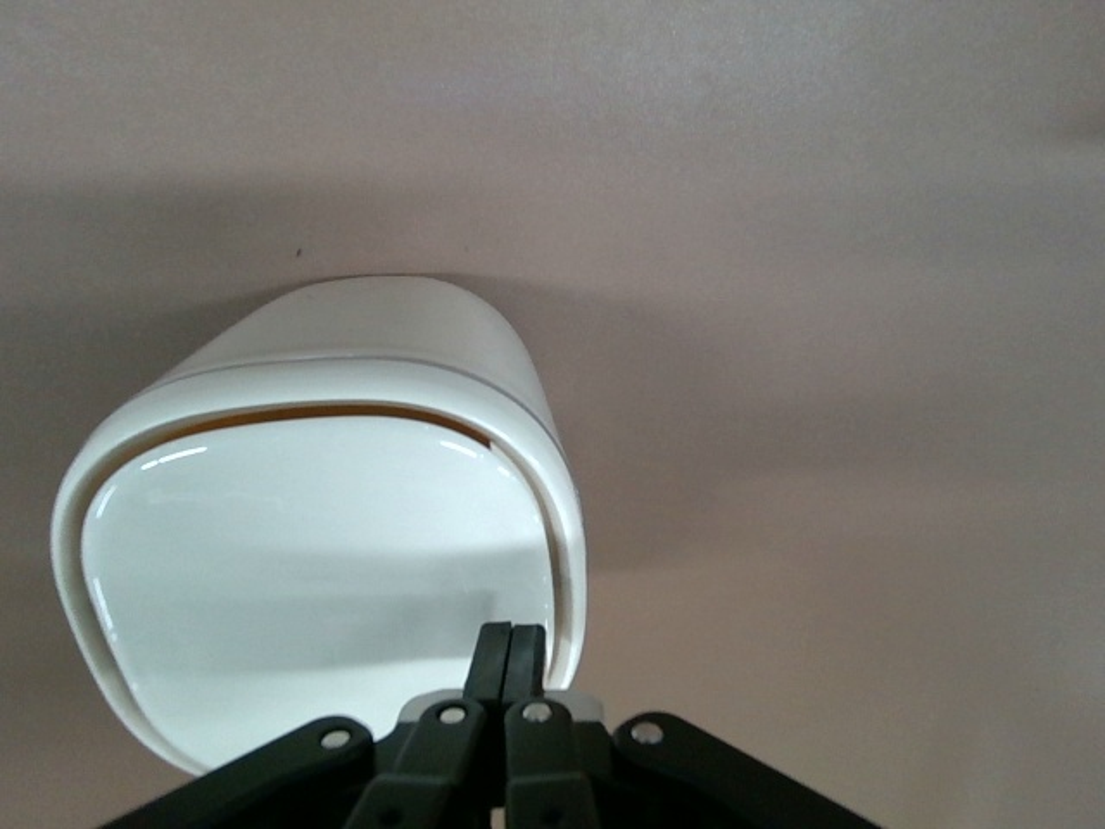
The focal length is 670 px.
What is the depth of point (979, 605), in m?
0.37
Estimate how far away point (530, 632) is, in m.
0.14
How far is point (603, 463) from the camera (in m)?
0.31
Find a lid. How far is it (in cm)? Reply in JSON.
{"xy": [297, 570], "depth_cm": 16.3}
